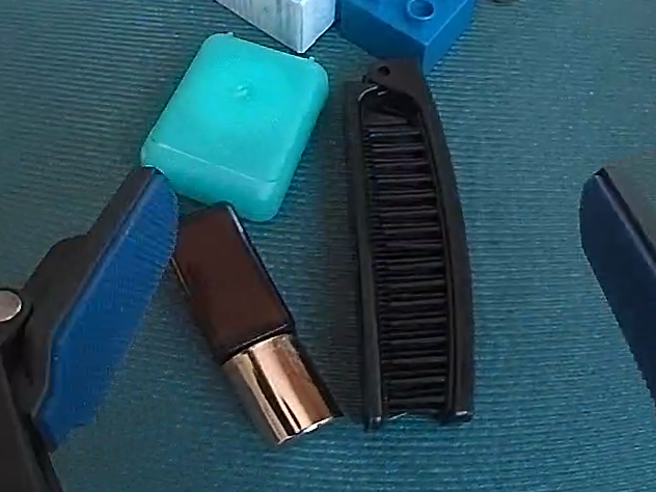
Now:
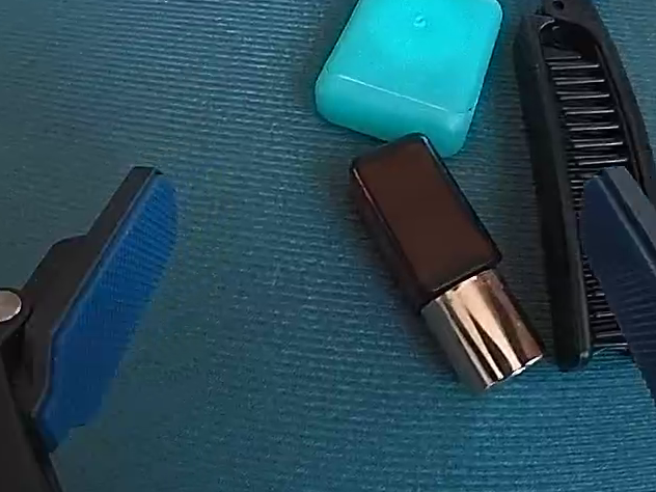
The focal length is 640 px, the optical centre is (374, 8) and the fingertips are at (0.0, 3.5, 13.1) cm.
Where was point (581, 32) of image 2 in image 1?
[406, 98]
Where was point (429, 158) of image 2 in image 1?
[232, 227]
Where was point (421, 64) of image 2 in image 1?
[238, 134]
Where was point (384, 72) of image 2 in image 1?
[202, 141]
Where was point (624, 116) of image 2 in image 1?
[439, 184]
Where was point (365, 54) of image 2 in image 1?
[186, 123]
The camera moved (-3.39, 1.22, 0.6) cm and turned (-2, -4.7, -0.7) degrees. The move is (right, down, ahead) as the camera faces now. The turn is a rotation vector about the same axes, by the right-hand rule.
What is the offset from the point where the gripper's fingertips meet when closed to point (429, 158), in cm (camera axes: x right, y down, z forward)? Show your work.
In image 1: (232, 227)
Lens distortion: significant, but it mostly cancels in the depth
Without the rotation = (232, 227) rotated by (2, 4.7, 0.7) degrees = (285, 198)
Disparity in x = 285 - 429 = -144 px
Pixels from centre = 285 - 374 = -89 px
Depth = (focal length * move right - pixels from centre * move ahead) / disparity = (640 * (-3.39) - (-89) * 0.6) / (-144) = (-2169.6 - (-53.4)) / (-144) = -2116.2 / (-144) = 14.7 cm
Right of the camera = (x - centre x) * depth / focal length = (429 - 374) * 14.7 / 640 = 1.3 cm
Down from the camera = (y - centre y) * depth / focal length = (158 - 8) * 14.7 / 640 = 3.4 cm
From the fingertips = (right, down, depth) - fingertips = (1.3, 3.4, 14.7) - (0.0, 3.5, 13.1) = (1.3, -0.1, 1.6) cm
Would closing now pinch that exact spot? no
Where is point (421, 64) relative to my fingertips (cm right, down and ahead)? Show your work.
In image 1: (238, 134)
Lens distortion: small
Without the rotation = (238, 134) rotated by (2, 4.7, 0.7) degrees = (291, 108)
Disparity in x = 291 - 421 = -130 px
Pixels from centre = 291 - 374 = -83 px
Depth = (focal length * move right - pixels from centre * move ahead) / disparity = (640 * (-3.39) - (-83) * 0.6) / (-130) = (-2169.6 - (-49.8)) / (-130) = -2119.8 / (-130) = 16.3 cm
Right of the camera = (x - centre x) * depth / focal length = (421 - 374) * 16.3 / 640 = 1.2 cm
Down from the camera = (y - centre y) * depth / focal length = (64 - 8) * 16.3 / 640 = 1.4 cm
From the fingertips = (right, down, depth) - fingertips = (1.2, 1.4, 16.3) - (0.0, 3.5, 13.1) = (1.2, -2.1, 3.2) cm
Would closing now pinch that exact spot? no
